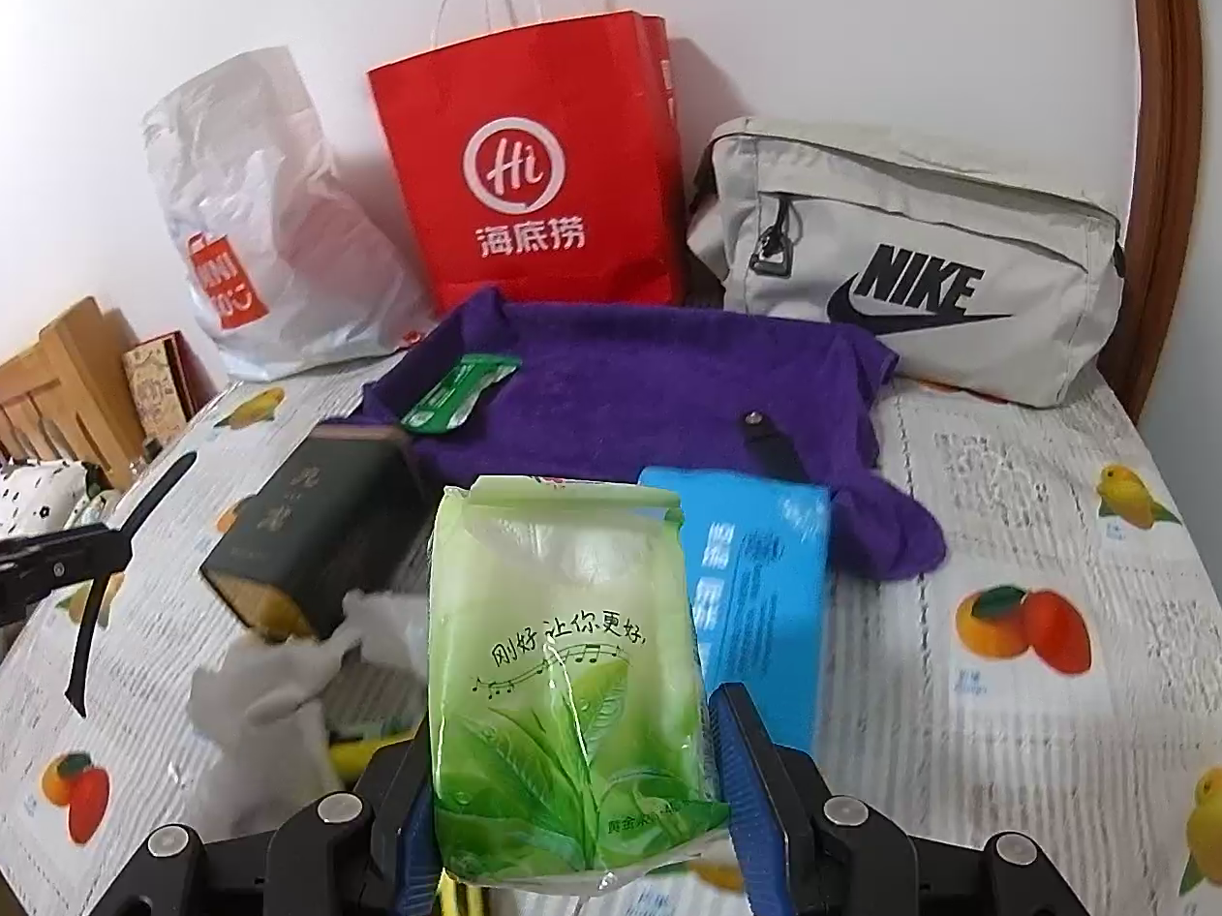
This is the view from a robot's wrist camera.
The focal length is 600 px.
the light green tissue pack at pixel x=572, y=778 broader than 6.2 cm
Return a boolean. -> false
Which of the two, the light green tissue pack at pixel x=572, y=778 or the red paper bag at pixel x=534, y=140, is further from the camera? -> That's the red paper bag.
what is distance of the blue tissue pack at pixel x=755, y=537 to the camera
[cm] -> Somewhere near 23.0 cm.
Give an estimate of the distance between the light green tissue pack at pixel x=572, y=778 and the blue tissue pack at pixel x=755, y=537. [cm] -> About 15.8 cm.
